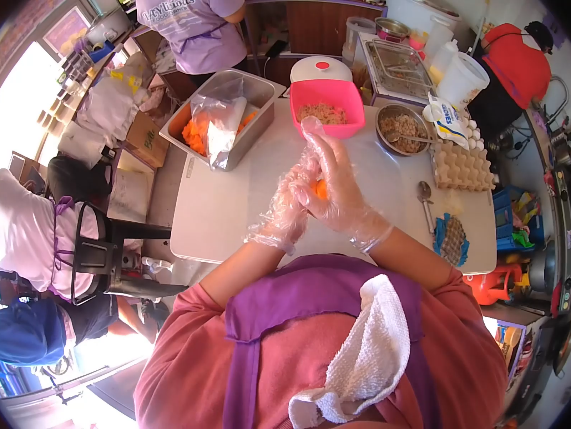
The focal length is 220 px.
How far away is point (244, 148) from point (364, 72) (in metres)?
0.821

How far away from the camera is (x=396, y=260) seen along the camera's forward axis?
0.282 metres

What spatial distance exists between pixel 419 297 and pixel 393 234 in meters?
0.102

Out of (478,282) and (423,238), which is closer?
(423,238)

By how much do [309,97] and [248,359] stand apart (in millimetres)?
745

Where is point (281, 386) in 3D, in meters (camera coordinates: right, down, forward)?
(-0.003, 0.134, 0.133)

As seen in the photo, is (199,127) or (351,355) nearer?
(351,355)

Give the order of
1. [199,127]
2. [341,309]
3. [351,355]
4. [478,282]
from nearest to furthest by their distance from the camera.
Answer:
[351,355] < [341,309] < [199,127] < [478,282]

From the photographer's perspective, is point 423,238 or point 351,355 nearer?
point 351,355

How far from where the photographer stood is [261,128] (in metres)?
0.669

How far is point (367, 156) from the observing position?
686 mm

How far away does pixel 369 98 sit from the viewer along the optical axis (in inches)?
31.97

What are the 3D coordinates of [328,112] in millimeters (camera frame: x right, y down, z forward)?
(149, -350, 686)

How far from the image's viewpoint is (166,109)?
1.466m

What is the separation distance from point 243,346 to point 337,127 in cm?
63.0

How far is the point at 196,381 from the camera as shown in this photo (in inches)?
5.74

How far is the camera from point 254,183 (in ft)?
2.147

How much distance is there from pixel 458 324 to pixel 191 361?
0.941ft

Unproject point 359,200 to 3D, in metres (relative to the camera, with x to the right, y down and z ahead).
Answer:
(0.099, -0.019, 0.284)

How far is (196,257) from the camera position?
63.8 cm

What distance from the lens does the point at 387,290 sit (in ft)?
0.497

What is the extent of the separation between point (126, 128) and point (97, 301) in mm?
1006

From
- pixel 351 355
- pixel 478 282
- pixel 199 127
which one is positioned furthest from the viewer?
pixel 478 282
